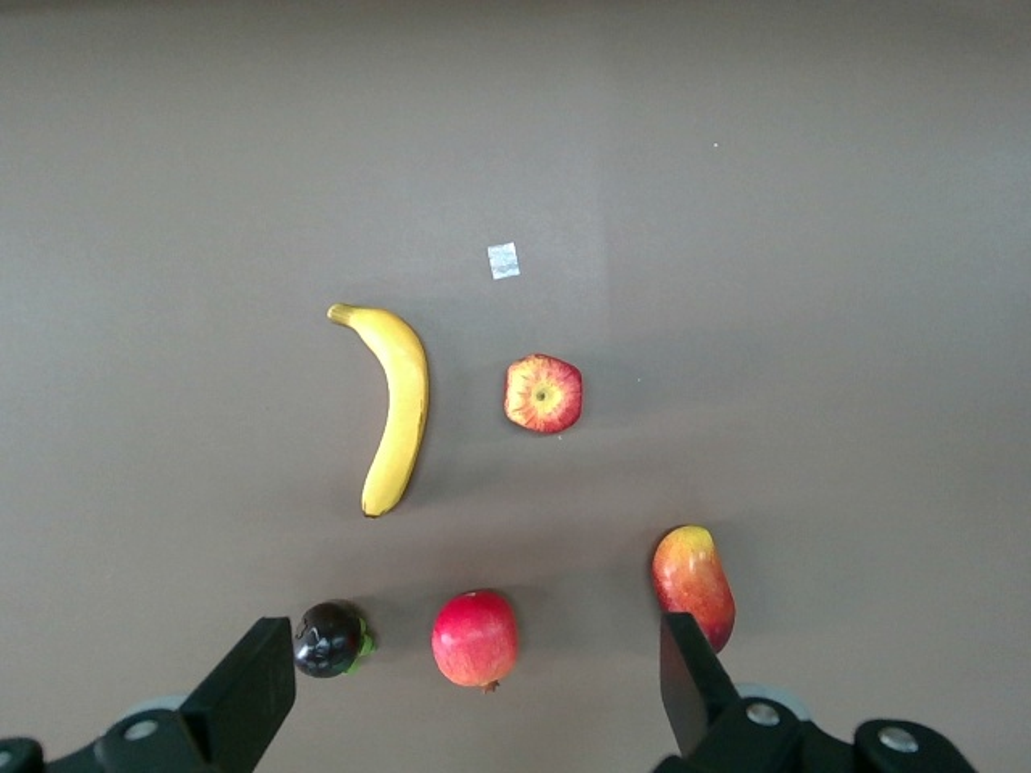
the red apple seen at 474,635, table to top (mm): 70
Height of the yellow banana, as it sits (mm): 35
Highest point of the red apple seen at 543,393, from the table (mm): 62
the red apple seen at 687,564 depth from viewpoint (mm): 541
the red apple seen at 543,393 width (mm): 63
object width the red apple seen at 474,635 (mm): 73
